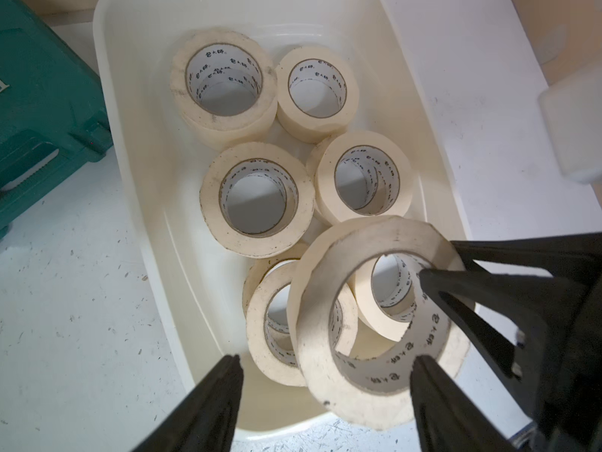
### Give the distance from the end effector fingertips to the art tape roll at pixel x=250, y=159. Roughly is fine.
22 centimeters.

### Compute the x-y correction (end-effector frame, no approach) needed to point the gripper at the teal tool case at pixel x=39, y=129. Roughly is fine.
29 centimeters to the left, 5 centimeters up.

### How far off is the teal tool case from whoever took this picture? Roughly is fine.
25 centimeters.

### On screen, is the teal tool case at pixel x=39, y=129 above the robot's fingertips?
Yes.

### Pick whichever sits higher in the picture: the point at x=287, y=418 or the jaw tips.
The jaw tips.

